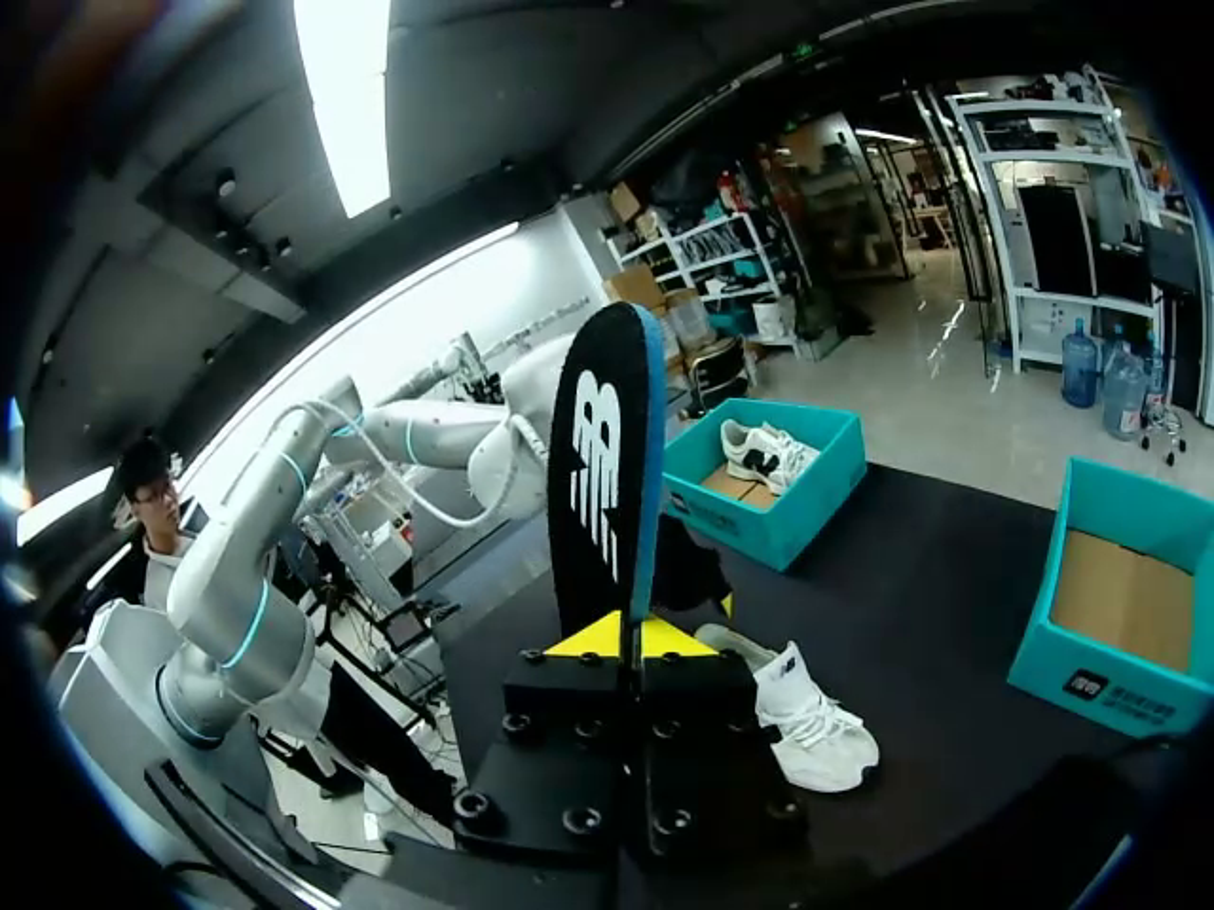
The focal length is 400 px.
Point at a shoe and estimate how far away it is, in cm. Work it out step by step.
Position in the image: (761, 454)
Endpoints: (752, 478), (774, 429)
Apparent span = √((774 − 752)² + (478 − 429)²) = 54 px
Physical span ≈ 11.4 cm
Depth = focal length × physical span / apparent span = 400 × 11.4 / 54 = 84.4 cm
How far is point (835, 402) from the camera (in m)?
2.428
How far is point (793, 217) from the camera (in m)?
2.660
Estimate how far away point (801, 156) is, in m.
3.623
